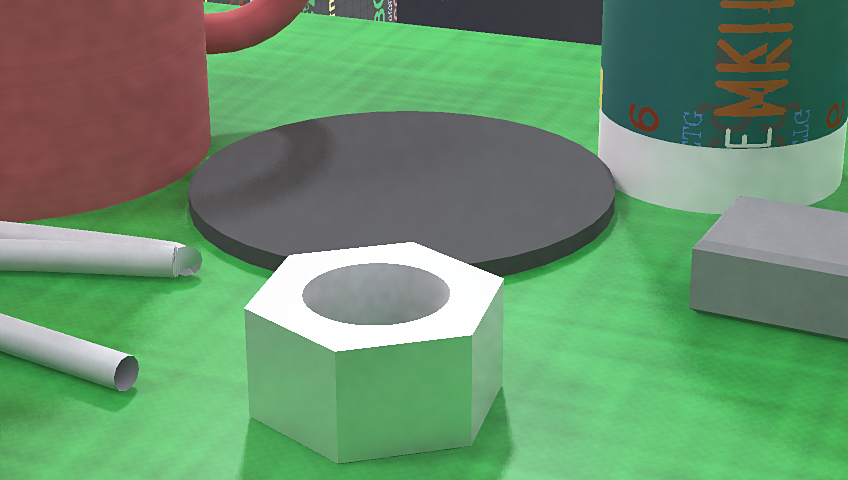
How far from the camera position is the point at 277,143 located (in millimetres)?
412

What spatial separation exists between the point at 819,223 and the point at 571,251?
0.169 feet

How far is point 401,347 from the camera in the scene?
0.924 feet

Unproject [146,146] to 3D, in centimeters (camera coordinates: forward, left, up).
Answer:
(39.0, 6.0, 2.0)

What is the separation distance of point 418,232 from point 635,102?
5.7 centimetres

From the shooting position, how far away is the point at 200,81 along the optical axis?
1.339 ft

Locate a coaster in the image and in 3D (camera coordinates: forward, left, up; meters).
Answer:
(404,190), at (0.385, 0.004, 0.011)

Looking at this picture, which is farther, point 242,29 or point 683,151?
point 242,29

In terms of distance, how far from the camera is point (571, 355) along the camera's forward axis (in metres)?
0.322

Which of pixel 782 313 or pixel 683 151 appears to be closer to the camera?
pixel 782 313

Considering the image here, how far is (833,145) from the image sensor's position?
38.7 centimetres

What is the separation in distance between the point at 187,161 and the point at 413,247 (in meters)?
0.105

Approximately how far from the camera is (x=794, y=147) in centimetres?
37.9

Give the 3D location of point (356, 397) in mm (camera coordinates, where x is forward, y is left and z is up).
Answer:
(283, 11, -25)

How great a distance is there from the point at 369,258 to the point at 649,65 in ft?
0.314

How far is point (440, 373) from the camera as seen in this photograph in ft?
0.935

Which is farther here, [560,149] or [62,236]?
[560,149]

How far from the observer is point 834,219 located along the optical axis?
13.41 inches
